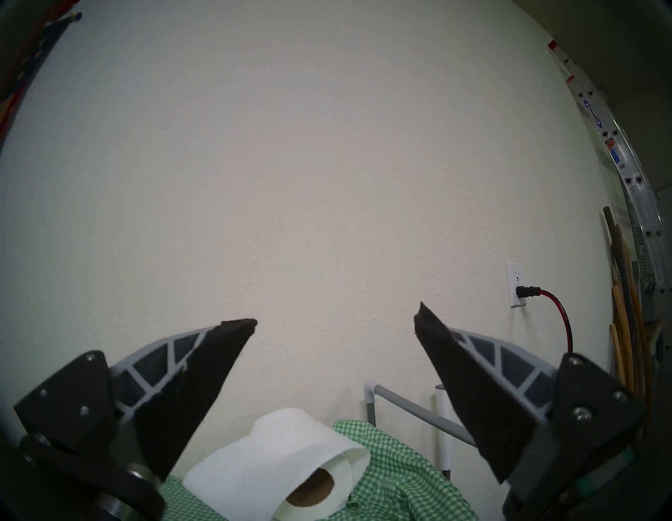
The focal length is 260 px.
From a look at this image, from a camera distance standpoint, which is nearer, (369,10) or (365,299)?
(365,299)

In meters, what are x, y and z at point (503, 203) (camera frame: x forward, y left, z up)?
(0.643, -0.459, 0.138)

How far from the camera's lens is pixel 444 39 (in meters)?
0.719

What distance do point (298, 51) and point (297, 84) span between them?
97 millimetres

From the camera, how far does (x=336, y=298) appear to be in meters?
0.431

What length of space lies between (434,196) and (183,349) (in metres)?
0.575

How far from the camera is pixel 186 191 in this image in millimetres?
376

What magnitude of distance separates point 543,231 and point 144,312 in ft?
3.235

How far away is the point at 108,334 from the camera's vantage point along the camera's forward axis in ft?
0.994

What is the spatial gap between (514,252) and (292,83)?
66.6 centimetres

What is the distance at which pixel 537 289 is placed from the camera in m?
0.547

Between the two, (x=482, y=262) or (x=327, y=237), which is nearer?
(x=327, y=237)

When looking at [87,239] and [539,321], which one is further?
[539,321]

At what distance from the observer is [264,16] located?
0.486 metres

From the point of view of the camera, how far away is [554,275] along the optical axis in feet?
2.241

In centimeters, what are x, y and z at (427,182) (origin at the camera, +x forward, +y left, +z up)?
(55.4, -21.0, 16.1)

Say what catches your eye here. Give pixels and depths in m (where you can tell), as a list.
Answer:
- white tissue roll (284, 470): 0.185 m
- cloth (399, 465): 0.228 m
- ladder (617, 145)

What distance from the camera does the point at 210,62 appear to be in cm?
42.4
